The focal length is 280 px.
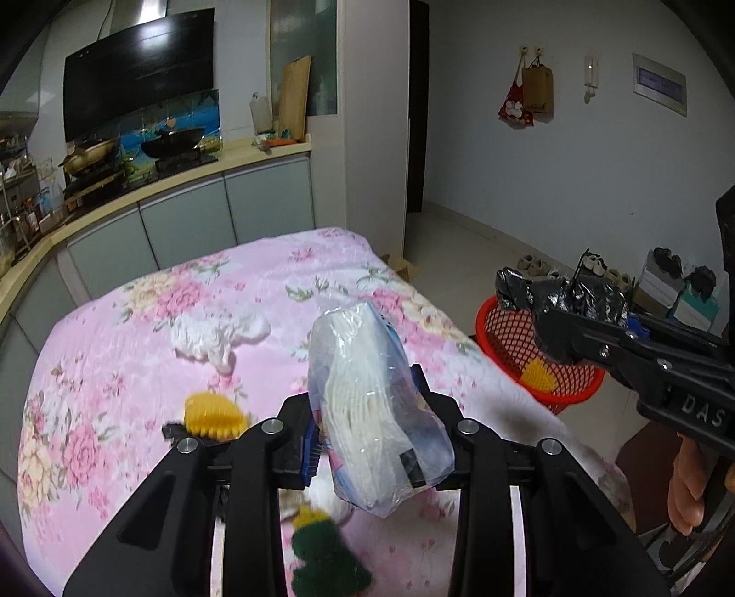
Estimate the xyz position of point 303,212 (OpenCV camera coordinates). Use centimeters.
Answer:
(-28.8, -42.2, 122.2)

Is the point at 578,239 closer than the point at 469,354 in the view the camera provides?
No

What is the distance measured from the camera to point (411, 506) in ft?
0.551

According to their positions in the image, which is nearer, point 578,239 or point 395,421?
point 395,421

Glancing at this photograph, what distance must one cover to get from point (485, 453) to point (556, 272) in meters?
1.932

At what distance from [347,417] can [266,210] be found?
1.201 meters

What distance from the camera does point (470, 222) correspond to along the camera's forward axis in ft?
7.132

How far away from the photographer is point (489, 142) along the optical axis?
1698 millimetres

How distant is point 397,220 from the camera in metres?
1.223

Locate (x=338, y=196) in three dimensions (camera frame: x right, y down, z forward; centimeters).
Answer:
(-10.8, -42.1, 104.3)

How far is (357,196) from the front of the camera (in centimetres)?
103.6

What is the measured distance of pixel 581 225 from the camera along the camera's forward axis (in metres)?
1.415

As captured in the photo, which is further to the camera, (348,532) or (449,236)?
(449,236)

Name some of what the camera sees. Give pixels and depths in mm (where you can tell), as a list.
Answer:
- green scrubber (326, 560)
- white crumpled tissue (215, 335): 257 mm
- pink floral table (137, 331): 299 mm
- red basket (505, 321): 420 mm
- black bag (560, 299): 118 mm
- yellow foam net (213, 415)

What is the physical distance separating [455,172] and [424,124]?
500 millimetres

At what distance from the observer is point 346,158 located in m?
0.914

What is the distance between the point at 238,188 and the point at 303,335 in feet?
3.086

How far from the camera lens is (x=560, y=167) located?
1361 millimetres
